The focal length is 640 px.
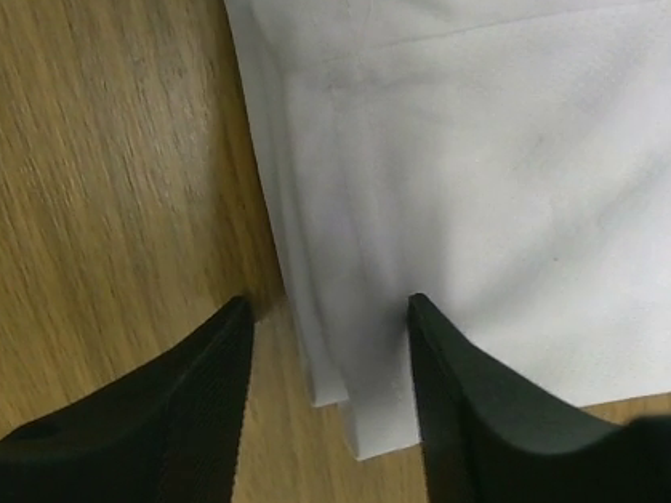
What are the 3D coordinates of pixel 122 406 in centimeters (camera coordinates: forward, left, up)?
(8.6, 2.9, -2.1)

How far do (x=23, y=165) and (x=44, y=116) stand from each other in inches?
0.50

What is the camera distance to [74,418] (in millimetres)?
81

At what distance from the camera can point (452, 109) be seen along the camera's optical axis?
126 mm

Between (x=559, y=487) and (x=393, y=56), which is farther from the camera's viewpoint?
(x=393, y=56)

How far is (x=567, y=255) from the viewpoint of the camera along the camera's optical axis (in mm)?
141

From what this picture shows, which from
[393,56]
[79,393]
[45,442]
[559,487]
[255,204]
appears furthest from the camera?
[79,393]

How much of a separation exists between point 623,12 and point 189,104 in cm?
8.8

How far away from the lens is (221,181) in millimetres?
139

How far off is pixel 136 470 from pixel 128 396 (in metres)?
0.023

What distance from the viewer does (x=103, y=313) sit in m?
0.154

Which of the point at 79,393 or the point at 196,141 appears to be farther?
the point at 79,393

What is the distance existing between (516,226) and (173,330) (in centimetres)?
8.5

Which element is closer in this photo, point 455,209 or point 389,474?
point 455,209

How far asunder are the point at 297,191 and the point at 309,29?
0.032 meters

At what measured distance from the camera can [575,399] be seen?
0.519ft

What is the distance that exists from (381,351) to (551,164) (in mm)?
57

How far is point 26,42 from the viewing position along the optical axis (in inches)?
4.89

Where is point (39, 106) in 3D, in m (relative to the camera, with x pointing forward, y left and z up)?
(0.130, 0.061, 0.030)

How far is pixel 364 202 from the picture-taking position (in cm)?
13.3

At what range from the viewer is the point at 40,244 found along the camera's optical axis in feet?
0.476

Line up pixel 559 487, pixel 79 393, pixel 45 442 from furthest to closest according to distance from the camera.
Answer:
pixel 79 393 > pixel 45 442 > pixel 559 487

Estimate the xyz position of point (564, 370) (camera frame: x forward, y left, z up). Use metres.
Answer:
(0.154, -0.056, -0.029)
